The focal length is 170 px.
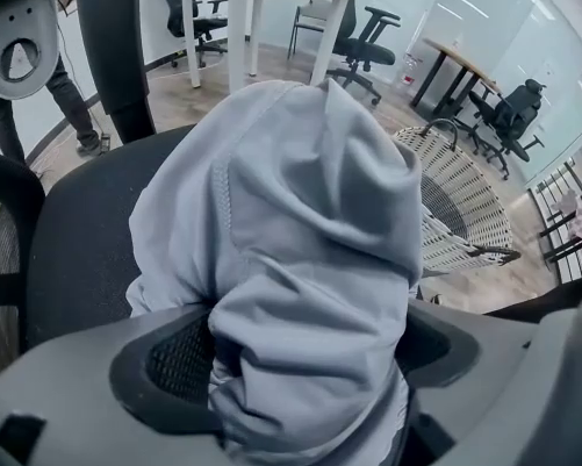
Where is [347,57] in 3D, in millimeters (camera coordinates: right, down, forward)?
(450, -1439, 998)

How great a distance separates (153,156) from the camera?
12.4cm

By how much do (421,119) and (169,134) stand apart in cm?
223.6

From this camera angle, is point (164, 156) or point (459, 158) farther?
point (459, 158)

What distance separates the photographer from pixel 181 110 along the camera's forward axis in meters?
0.852

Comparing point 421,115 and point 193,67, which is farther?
point 421,115

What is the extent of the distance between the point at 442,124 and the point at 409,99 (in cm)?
55.4

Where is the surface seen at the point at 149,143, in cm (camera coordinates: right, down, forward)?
(-13.5, -8.1, 12.9)

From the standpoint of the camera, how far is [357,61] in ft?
3.327

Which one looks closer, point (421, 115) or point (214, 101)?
point (214, 101)

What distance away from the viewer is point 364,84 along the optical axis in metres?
1.167

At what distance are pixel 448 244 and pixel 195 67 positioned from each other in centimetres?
163.8

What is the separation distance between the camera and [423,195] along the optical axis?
20.64 inches

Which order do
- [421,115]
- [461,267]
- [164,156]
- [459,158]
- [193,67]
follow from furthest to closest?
[421,115]
[193,67]
[459,158]
[461,267]
[164,156]

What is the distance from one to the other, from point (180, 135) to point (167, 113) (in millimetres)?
1168

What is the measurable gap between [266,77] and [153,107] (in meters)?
0.932

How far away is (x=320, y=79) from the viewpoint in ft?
2.532

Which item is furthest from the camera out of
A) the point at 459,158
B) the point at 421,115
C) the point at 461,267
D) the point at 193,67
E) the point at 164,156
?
the point at 421,115

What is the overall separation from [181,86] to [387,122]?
1.671 m

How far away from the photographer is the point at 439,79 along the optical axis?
4.257ft

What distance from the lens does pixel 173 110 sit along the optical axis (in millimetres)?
847

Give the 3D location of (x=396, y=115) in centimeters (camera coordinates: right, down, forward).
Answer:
(96.6, -107.1, 124.4)

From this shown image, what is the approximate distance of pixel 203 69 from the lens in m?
1.164
